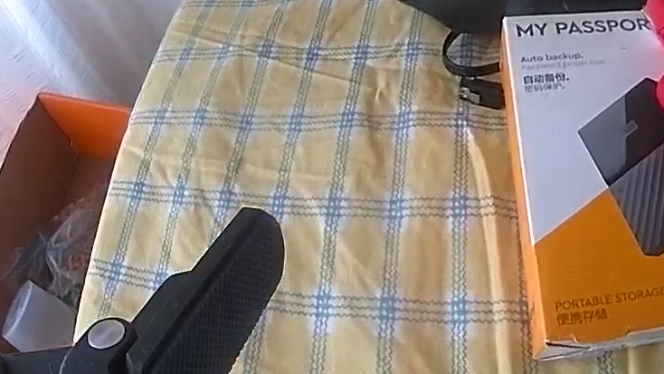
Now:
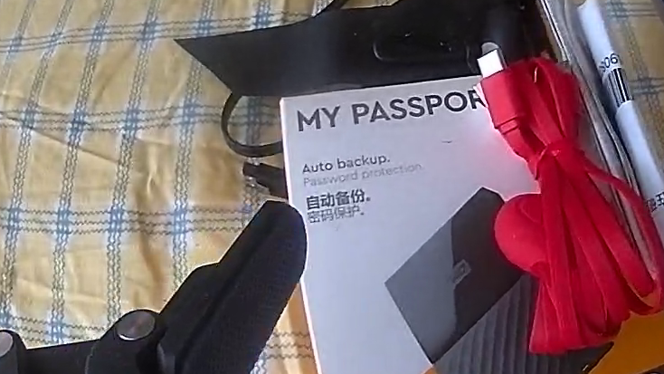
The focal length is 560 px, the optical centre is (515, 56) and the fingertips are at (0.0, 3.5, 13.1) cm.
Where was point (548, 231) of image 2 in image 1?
out of view
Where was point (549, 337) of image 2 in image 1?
out of view
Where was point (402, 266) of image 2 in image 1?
[589, 121]
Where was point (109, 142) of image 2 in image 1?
[341, 67]
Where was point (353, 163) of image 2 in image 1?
[557, 57]
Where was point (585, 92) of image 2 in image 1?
out of view
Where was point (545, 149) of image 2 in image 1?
out of view
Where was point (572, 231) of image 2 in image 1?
out of view
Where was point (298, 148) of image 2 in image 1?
[518, 47]
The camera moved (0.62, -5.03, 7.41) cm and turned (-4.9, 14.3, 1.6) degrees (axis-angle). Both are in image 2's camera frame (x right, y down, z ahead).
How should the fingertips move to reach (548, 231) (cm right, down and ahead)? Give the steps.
Match in image 1: out of view, so can't triangulate
Depth by eye ≈ 12.9 cm
Right of the camera ≈ 0.8 cm
Down from the camera ≈ 4.2 cm
Offset = (right, down, depth) - fingertips = (0.8, 4.2, 12.9) - (0.0, 3.5, 13.1) = (0.8, 0.7, -0.2) cm
Between the fingers? yes
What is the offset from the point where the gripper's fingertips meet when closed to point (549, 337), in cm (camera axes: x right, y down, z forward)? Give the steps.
Match in image 1: out of view, so can't triangulate
Depth by eye ≈ 12.1 cm
Right of the camera ≈ 0.8 cm
Down from the camera ≈ 6.7 cm
Offset = (right, down, depth) - fingertips = (0.8, 6.7, 12.1) - (0.0, 3.5, 13.1) = (0.8, 3.2, -1.0) cm
Between the fingers? no
